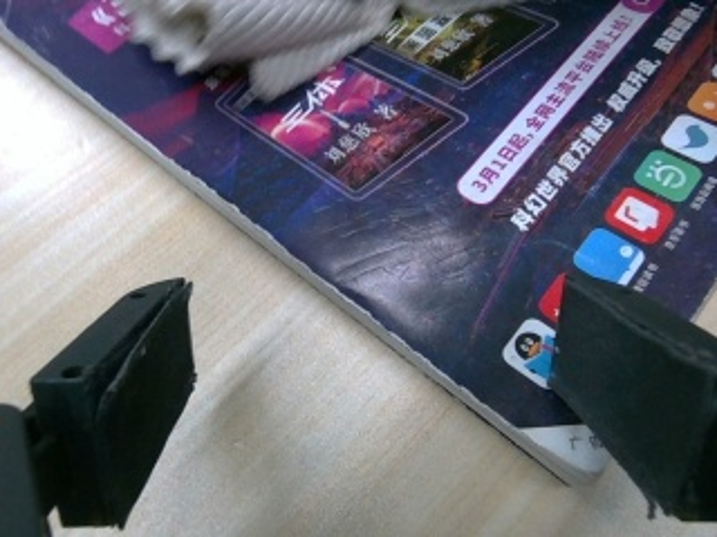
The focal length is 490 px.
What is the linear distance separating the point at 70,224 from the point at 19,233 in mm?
15

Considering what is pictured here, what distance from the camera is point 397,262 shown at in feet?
0.383

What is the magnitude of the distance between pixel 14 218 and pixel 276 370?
0.310ft

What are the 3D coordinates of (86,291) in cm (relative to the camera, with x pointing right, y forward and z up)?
(-7.3, 12.7, -0.6)

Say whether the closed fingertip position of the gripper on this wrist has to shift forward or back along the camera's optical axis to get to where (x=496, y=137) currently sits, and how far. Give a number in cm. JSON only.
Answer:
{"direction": "forward", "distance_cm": 1.9}

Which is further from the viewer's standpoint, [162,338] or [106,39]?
[106,39]

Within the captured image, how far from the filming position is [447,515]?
100 mm

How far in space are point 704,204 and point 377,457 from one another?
0.321 feet

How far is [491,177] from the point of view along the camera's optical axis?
127 millimetres

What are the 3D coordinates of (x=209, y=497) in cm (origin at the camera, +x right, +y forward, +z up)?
(-3.2, 10.3, -5.0)

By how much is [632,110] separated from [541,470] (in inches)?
3.83

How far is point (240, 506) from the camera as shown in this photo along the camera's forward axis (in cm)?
10.2

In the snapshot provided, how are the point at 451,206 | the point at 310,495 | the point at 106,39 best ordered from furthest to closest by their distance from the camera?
the point at 106,39
the point at 451,206
the point at 310,495

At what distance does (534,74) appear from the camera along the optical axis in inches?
5.61

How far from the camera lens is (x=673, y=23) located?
148mm

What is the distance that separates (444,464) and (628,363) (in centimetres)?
4.8

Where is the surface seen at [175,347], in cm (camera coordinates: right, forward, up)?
(-3.3, 8.5, -1.4)

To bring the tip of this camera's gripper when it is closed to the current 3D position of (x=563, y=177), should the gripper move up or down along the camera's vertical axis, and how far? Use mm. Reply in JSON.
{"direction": "up", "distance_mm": 31}

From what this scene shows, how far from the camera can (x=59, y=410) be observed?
61 mm

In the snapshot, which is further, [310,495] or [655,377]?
[310,495]

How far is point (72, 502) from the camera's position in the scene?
6.4 centimetres

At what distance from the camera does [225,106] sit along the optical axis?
0.469 feet

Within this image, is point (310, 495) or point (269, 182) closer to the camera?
point (310, 495)

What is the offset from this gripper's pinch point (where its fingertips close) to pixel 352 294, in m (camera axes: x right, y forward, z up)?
(-0.006, 0.000, 0.002)

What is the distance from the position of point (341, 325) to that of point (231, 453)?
3.8 centimetres

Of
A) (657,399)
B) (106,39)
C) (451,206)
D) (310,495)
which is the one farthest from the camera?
(106,39)

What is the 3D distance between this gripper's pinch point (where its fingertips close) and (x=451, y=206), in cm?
3.1
